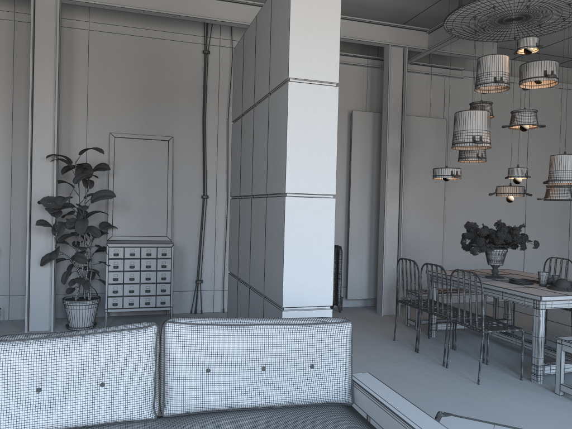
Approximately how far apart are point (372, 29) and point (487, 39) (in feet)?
5.20

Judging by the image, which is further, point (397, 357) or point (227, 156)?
point (227, 156)

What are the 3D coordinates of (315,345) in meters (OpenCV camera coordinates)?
(0.16, 0.69, 2.59)

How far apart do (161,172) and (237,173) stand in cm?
197

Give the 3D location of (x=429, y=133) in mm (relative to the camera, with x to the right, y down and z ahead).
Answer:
(2277, -1287, 7841)

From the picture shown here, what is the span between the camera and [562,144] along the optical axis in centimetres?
887

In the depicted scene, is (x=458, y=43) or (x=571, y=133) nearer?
(x=458, y=43)

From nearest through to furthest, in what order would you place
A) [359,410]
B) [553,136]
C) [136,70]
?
[359,410] → [136,70] → [553,136]

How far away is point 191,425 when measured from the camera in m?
2.24

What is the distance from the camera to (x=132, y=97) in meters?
6.65

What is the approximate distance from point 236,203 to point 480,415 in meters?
2.94

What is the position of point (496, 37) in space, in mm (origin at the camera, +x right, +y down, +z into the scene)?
(2578, -2168, 6056)

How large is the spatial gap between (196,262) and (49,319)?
198cm

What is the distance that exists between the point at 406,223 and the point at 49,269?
5071 millimetres

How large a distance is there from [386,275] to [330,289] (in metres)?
3.70

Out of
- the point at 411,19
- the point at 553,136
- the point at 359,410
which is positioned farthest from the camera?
the point at 553,136

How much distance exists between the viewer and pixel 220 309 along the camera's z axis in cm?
707

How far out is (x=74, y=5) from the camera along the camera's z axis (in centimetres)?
641

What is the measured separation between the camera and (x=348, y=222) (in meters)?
7.64

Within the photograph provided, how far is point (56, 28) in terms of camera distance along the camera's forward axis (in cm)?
577

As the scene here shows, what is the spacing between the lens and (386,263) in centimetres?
715

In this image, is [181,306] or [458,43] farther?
[458,43]

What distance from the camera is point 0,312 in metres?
6.23
